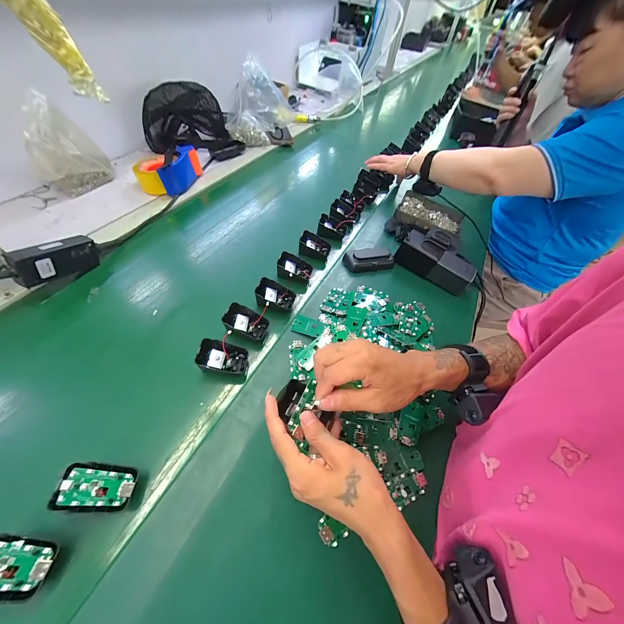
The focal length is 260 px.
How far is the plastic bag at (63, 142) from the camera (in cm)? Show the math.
Opposite edges: (27, 93), (113, 179)
Actual size ≈ 26.4 cm
Size in pixels = √((113 - 27)² + (179 - 93)²) = 122 px
Depth = focal length × actual size / size in pixels = 260 × 26.4 / 122 = 56.3 cm
